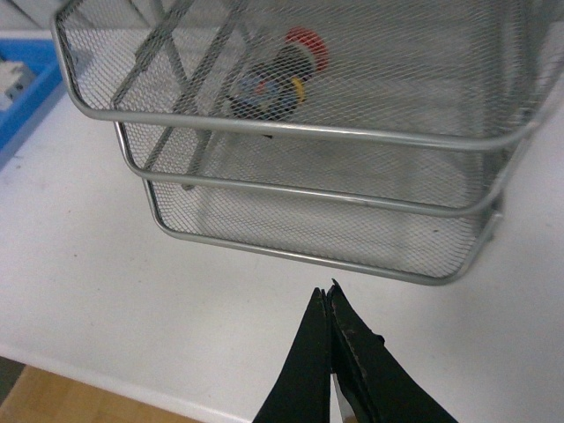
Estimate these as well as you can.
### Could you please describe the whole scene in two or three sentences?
A stack of silver mesh trays stands on a white tabletop, with a few colourful items, including something red, visible through the mesh. The dark, pointed fingers of a gripper reach in from the bottom of the view. Part of a blue object is at the left edge, and a wood-coloured floor shows in the bottom left corner.

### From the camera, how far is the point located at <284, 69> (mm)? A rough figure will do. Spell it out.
Two hundred seventeen millimetres.

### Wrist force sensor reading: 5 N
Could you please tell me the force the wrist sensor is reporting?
The wrist force sensor is reporting 5 N.

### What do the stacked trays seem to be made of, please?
Silver metal mesh

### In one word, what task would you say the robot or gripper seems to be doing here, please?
Reaching

